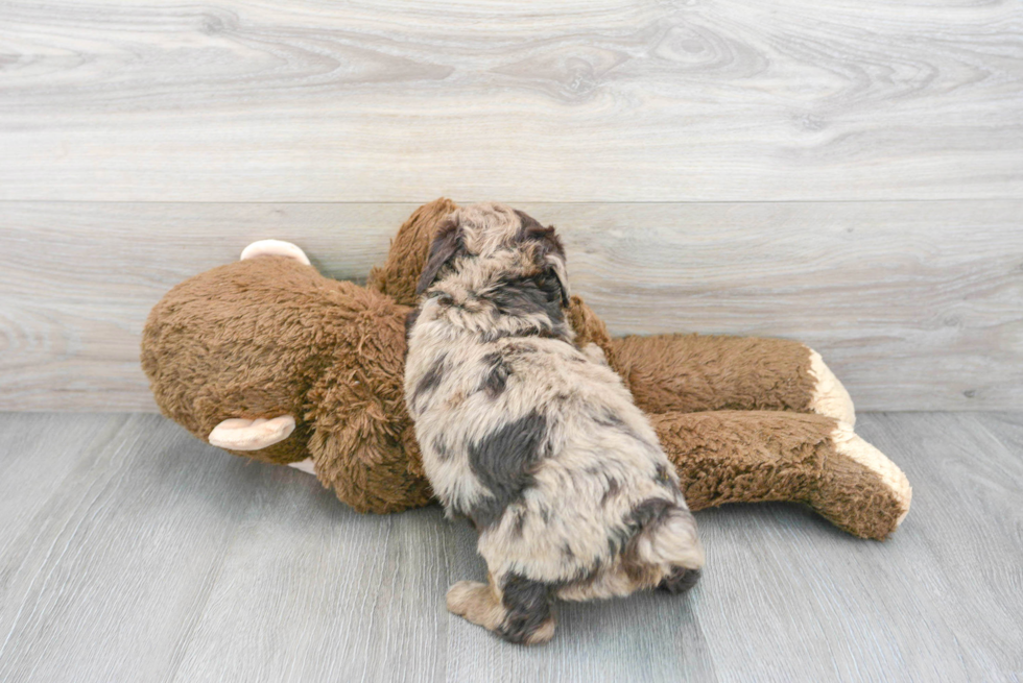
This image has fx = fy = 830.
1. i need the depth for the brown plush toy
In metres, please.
0.653
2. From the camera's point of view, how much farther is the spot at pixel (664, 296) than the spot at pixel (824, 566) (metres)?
0.133
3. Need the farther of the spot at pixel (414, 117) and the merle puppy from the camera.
spot at pixel (414, 117)
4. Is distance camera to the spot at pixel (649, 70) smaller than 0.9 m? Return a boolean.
true
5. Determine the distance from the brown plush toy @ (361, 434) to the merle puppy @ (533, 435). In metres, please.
0.159
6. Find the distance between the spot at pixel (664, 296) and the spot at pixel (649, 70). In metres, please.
0.209
